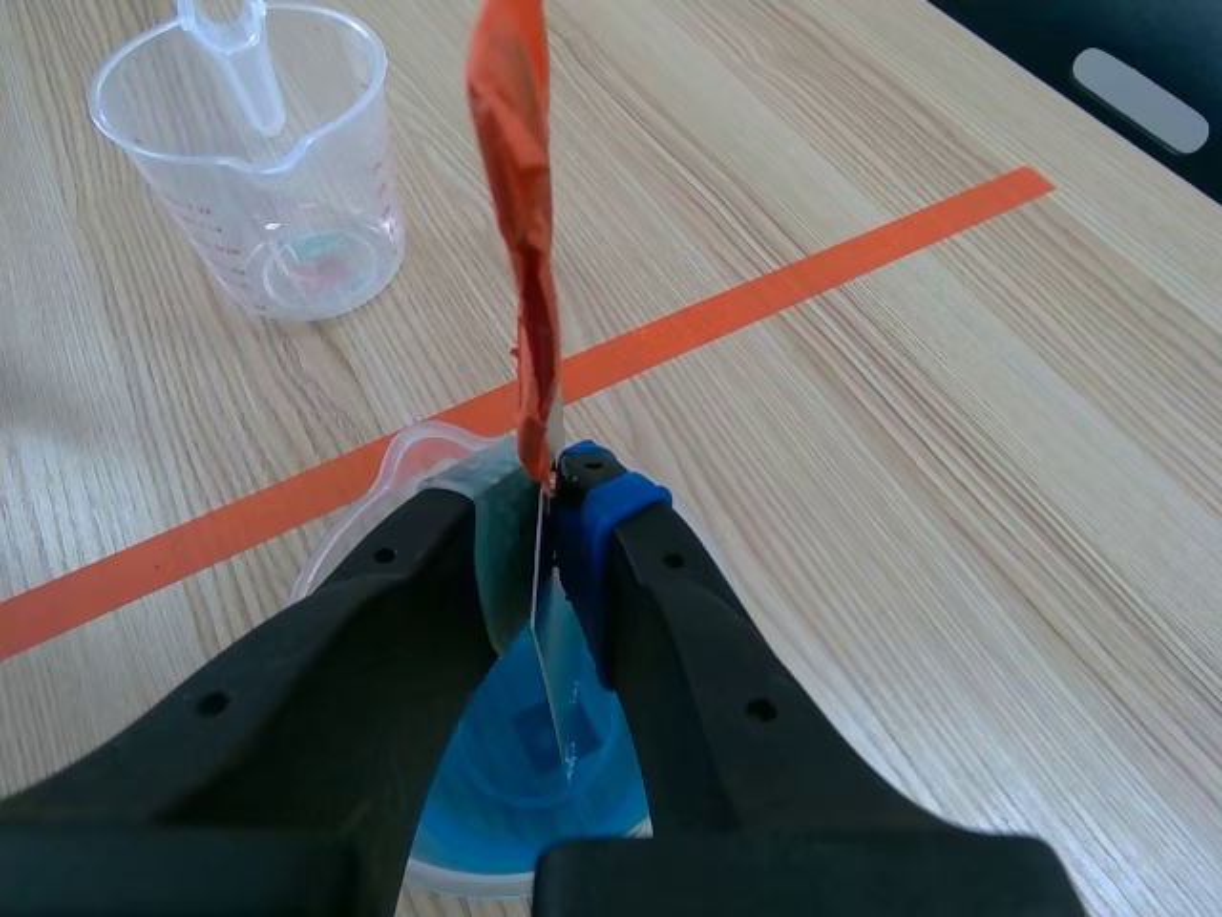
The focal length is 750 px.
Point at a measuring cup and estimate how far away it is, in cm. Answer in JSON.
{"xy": [249, 115], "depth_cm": 28.8}
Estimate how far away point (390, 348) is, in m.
0.301
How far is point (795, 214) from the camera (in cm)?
34.6
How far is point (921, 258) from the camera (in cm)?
33.3
